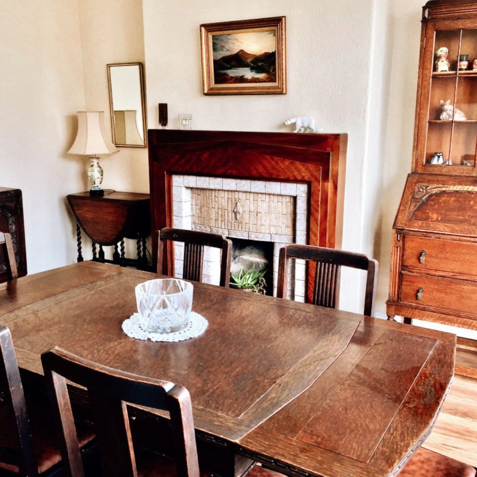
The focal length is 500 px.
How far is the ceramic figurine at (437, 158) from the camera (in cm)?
309.2
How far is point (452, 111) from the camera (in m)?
3.045
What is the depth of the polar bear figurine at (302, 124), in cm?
320.7
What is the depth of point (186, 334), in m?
1.595
